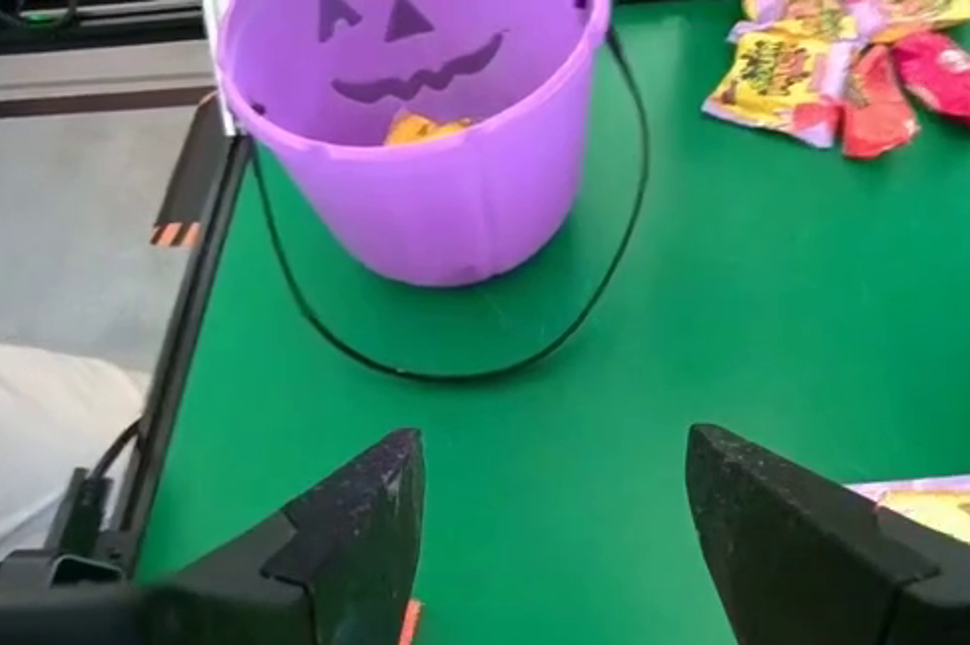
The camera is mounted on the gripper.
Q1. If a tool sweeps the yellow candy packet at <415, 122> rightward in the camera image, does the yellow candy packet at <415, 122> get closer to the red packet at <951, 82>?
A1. Yes

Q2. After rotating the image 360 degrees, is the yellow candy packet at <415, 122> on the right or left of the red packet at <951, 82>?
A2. Left

